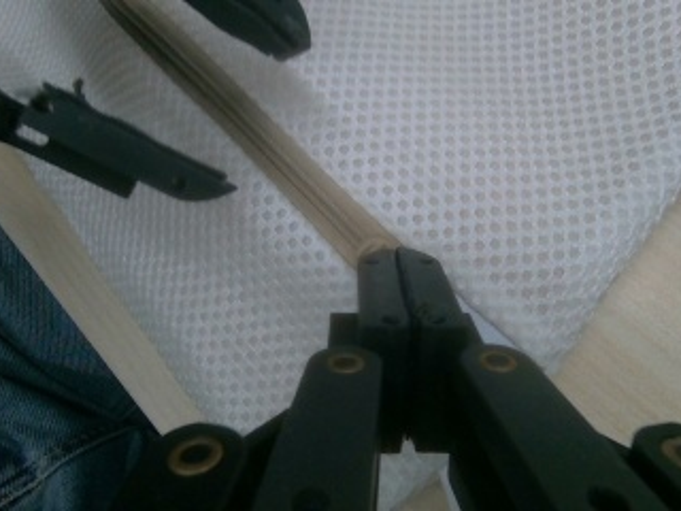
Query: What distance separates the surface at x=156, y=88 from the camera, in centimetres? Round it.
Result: 16cm.
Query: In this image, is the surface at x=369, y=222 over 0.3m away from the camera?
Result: No.
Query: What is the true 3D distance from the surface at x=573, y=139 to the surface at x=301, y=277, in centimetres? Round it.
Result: 8cm.
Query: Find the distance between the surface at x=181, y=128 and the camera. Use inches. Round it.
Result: 6in.
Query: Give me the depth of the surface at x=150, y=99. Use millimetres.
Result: 156mm.
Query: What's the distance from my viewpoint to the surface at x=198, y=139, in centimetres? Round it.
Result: 15cm.
